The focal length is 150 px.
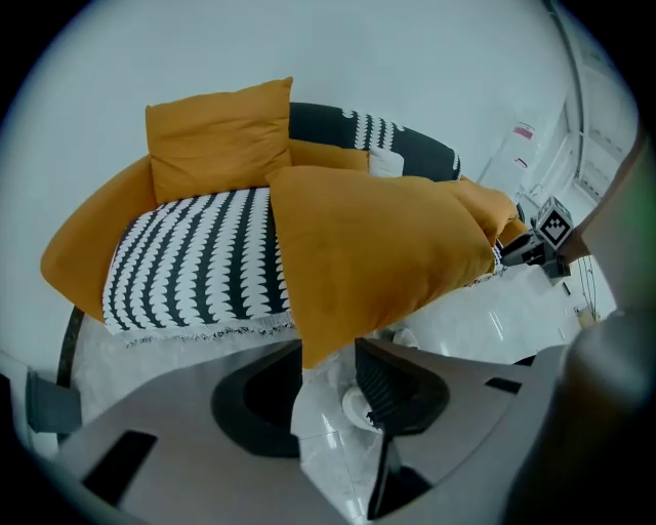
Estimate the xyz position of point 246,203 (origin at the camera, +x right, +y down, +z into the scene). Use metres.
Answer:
(-0.215, -0.166, 0.387)

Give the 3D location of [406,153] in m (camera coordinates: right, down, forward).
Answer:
(0.397, -0.535, 0.606)

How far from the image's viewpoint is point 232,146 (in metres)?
0.34

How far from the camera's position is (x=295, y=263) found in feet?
0.68

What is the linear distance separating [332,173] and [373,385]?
0.33 meters

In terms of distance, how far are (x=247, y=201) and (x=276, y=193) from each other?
0.17m

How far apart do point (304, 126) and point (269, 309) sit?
63.7 cm

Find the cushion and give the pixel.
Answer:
(368, 256)

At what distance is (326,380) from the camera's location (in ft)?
1.53

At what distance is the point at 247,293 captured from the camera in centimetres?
24.6

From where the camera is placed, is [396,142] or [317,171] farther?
[396,142]

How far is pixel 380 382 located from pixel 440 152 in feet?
3.54

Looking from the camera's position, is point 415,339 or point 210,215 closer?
point 210,215

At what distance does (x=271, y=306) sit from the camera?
248 mm

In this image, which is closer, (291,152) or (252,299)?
(252,299)

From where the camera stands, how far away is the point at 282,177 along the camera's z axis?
303mm

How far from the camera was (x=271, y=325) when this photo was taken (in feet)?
0.88

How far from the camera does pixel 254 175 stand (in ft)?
1.38
